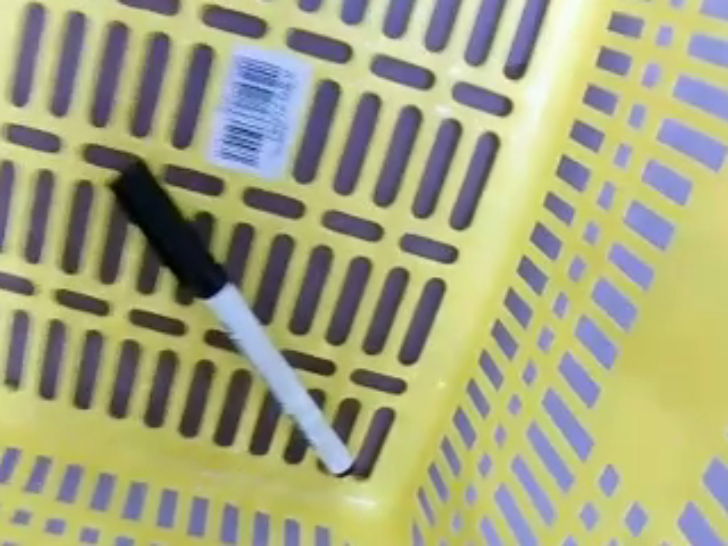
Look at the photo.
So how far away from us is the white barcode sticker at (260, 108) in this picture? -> 258 millimetres.
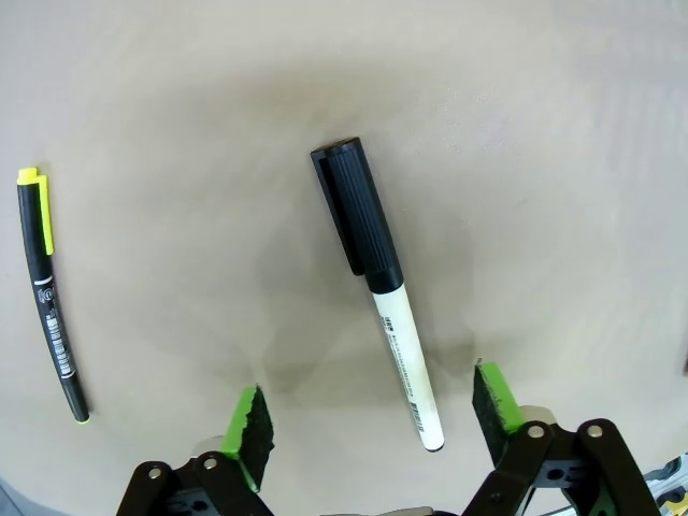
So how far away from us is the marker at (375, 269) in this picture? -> 127 millimetres.
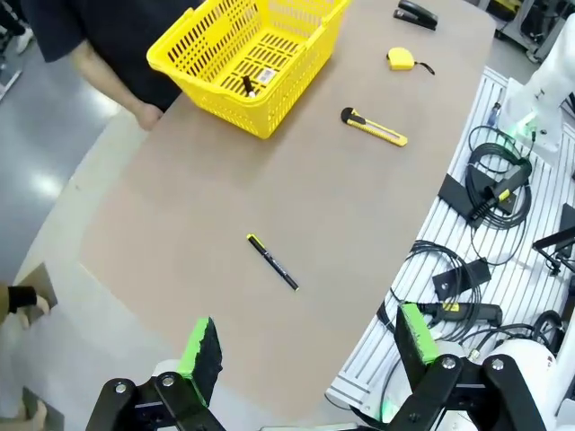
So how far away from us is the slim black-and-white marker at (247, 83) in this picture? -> 663 millimetres.
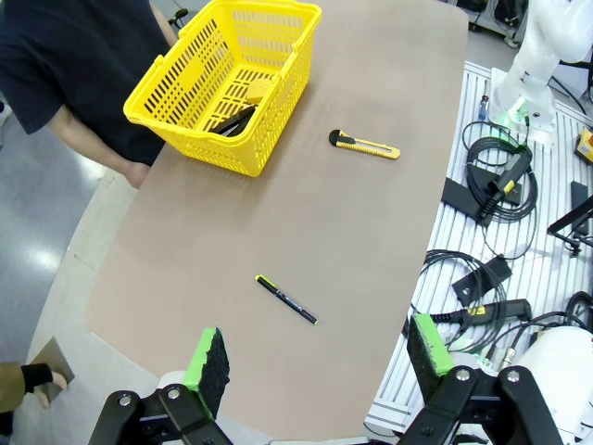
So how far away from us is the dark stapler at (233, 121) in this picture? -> 659 millimetres.
